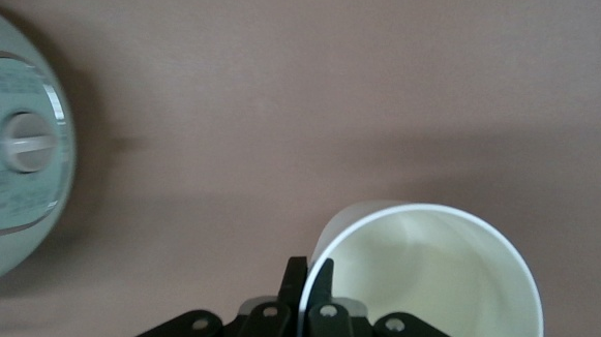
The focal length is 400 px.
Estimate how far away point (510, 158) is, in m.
0.358
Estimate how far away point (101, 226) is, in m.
0.354
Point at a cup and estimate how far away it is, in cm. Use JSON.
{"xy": [432, 263], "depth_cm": 19.6}
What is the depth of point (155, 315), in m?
0.363
